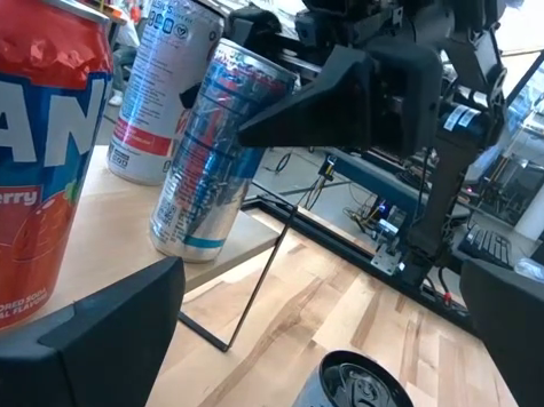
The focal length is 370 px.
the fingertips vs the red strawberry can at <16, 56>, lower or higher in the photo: lower
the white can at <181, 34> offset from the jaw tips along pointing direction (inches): 8.4
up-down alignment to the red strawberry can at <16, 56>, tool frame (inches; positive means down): -2.4
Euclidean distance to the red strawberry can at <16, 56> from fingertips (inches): 4.2
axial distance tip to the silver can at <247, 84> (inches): 4.2
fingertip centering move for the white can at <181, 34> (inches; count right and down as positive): [-3.7, -3.3]
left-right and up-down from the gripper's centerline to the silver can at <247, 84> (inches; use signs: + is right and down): [-1.3, -2.0]
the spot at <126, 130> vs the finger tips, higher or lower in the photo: higher
